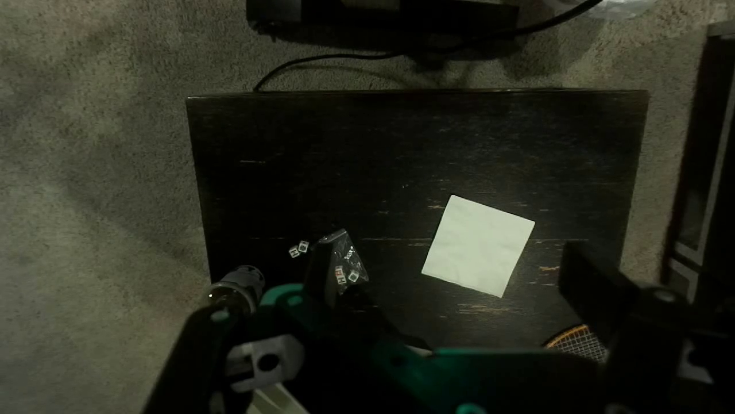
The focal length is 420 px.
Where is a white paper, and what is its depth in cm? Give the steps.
Position in the image: (483, 234)
Edge pixels: (435, 233), (517, 260)
Size in the image = √((517 − 435)² + (260 − 233)²) = 86 px
Physical size ≈ 16.0 cm
Distance = focal length × physical size ÷ size in the image = 420 × 16.0 ÷ 86 = 78.1 cm
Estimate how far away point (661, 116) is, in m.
1.114
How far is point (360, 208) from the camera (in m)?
0.799
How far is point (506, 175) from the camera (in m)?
0.751
